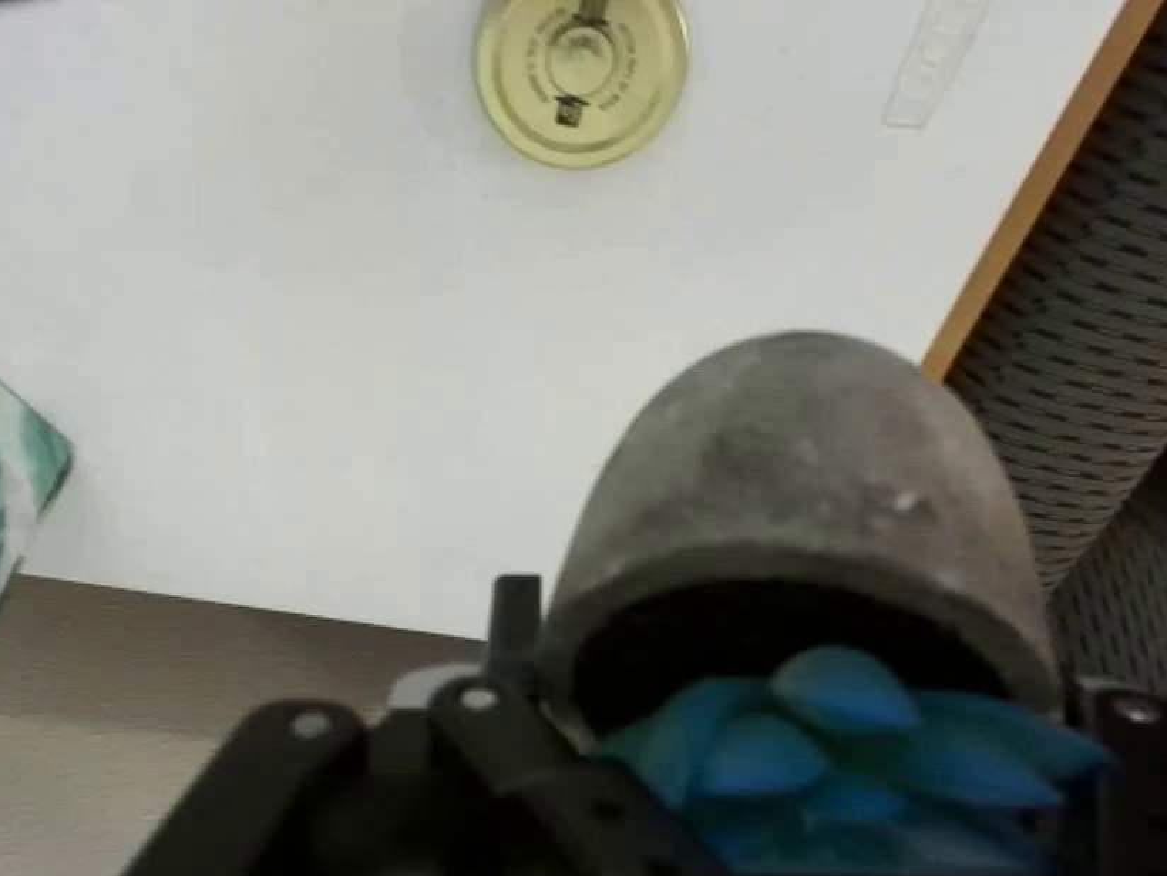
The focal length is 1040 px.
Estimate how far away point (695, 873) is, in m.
0.086
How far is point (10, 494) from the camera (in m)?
0.353
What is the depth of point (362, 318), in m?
0.379
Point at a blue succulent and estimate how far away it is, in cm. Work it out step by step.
Pixel: (856, 782)
Edges: (605, 758), (1101, 767)
Size in pixels = √((1101 - 605)² + (767 - 758)²) = 496 px
True size ≈ 4.9 cm
Distance = focal length × true size / size in pixels = 1040 × 4.9 / 496 = 10.3 cm
